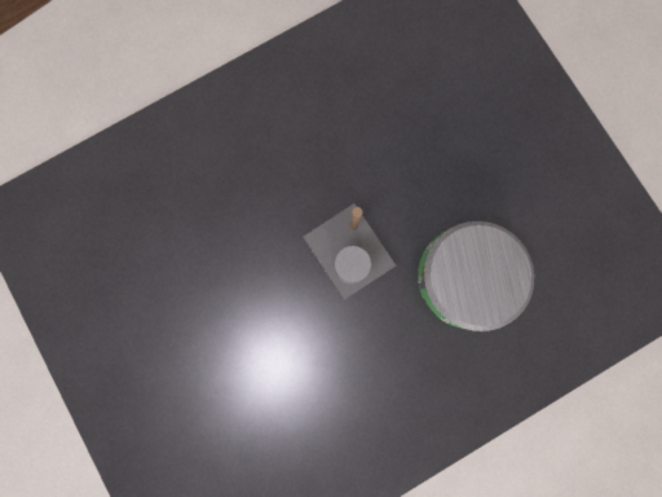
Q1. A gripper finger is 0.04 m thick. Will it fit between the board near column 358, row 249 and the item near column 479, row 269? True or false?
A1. false

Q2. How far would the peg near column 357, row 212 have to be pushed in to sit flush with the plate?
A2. 0.06 m

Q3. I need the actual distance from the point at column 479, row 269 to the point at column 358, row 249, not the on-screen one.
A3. 0.10 m

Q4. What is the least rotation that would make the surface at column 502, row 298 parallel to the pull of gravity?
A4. 90°

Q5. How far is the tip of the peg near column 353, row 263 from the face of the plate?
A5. 0.05 m

